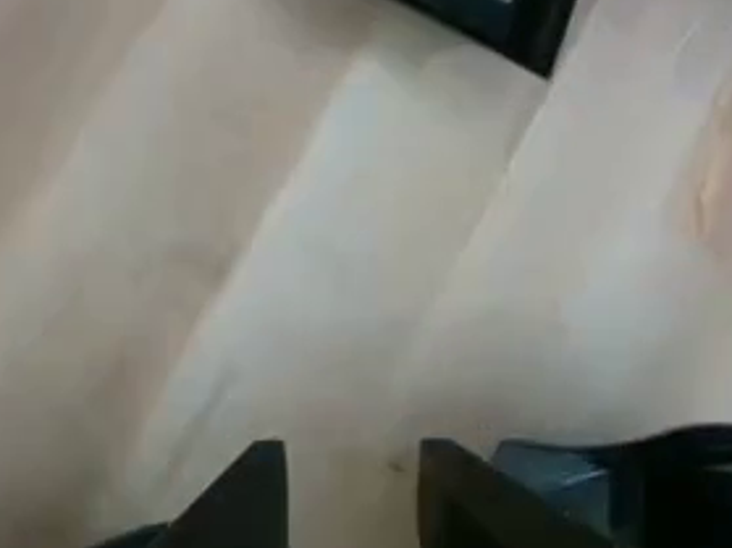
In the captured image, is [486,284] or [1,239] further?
[486,284]

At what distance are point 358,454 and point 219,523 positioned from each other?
123 millimetres

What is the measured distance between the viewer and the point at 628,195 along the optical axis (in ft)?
0.754

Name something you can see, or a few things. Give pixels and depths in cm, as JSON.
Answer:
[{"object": "dark glossy plate", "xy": [667, 499], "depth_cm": 20.4}]

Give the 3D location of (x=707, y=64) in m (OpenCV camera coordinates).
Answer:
(0.090, -0.055, 0.241)

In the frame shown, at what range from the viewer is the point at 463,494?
88 mm

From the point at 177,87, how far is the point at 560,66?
0.097 metres

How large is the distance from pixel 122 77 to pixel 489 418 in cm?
11.7

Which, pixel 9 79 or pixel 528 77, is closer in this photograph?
pixel 9 79

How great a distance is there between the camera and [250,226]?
7.48 inches

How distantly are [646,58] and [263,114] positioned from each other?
0.345 ft

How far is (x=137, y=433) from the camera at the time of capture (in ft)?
0.586

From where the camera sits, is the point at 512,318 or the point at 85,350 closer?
the point at 85,350

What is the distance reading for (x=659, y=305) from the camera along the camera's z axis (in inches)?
9.18

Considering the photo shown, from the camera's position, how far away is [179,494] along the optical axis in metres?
0.182

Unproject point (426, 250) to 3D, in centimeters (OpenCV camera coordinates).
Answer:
(1.4, -0.5, 20.7)

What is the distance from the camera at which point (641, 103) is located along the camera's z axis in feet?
0.761

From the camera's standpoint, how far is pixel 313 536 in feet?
0.636
